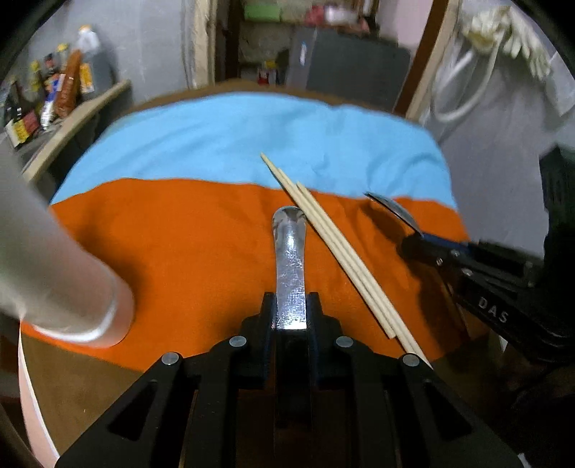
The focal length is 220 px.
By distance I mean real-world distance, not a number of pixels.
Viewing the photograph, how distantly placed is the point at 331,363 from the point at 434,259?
11.6 cm

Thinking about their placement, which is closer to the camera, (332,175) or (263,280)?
(263,280)

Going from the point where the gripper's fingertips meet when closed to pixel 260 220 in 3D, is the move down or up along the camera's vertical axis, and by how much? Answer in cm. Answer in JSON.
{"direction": "up", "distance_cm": 5.1}

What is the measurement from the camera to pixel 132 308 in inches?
4.29

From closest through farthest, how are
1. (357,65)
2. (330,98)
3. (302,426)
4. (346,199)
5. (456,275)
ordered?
(302,426)
(456,275)
(346,199)
(330,98)
(357,65)

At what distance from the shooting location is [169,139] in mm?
182

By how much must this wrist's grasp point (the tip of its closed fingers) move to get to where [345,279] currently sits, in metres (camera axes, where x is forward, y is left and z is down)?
(0.013, -0.038, -0.010)

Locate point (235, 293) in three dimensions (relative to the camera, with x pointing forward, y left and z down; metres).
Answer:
(0.128, 0.032, 0.031)

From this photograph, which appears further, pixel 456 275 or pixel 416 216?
pixel 416 216

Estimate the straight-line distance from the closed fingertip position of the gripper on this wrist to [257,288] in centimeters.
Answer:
2.0

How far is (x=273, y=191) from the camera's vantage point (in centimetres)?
17.8

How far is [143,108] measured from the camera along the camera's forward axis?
217mm

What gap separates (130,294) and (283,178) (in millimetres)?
150

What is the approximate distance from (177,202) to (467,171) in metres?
0.79

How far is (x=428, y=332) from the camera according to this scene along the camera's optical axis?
0.426 feet

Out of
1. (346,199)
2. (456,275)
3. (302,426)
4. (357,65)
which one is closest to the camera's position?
(302,426)

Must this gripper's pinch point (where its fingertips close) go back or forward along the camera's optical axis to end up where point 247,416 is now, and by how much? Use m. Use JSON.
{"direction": "back", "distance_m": 0.043}

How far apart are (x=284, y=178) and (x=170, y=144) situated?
120 mm

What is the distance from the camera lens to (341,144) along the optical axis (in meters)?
0.22

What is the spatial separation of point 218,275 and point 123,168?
0.487ft

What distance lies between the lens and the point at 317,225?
0.16m

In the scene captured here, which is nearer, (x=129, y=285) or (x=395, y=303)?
(x=129, y=285)

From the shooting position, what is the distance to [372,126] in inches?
9.42

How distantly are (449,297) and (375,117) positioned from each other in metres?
0.24

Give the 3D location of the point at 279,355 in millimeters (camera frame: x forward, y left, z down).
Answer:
(105, 5, 60)

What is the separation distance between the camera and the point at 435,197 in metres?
0.22

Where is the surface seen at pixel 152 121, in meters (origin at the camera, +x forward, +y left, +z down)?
(0.195, 0.161, -0.143)
